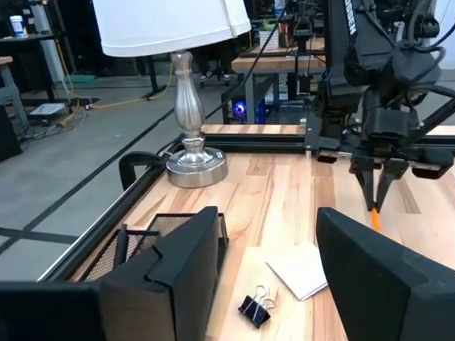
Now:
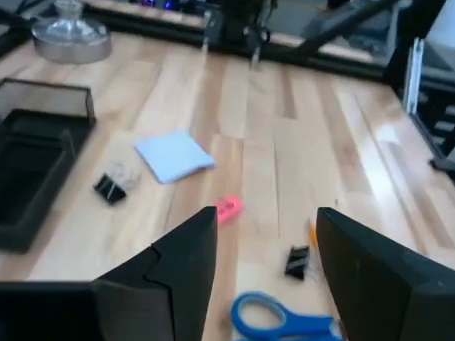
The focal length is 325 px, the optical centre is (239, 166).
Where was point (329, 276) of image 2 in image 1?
on the gripper
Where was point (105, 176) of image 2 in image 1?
[248, 298]
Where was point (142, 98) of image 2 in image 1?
[262, 212]
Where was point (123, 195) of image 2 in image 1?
[267, 316]
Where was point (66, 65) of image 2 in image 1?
[194, 189]
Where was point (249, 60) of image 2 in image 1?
[353, 158]
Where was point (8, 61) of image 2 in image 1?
[150, 194]
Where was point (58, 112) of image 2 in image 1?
hidden
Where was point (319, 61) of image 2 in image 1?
[427, 146]
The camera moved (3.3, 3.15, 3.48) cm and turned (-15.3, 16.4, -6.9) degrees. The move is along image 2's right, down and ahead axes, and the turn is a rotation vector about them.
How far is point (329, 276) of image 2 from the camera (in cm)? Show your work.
Same point in image 1: it moves with the camera, so can't triangulate
Depth: about 9.4 cm
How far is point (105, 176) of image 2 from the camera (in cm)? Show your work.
Same point in image 1: (248, 298)
Lens distortion: small
With the camera's turn undone = (248, 298) rotated by (15.3, -16.4, 6.9) degrees = (145, 202)
Disparity in x = 145 - 105 = 40 px
Pixels from centre = 145 - 239 = -94 px
Depth = (focal length * move right - pixels from centre * move ahead) / disparity = (325 * 3.3 - (-94) * 3.48) / 40 = (1072.5 - (-327.12)) / 40 = 1399.62 / 40 = 35.0 cm
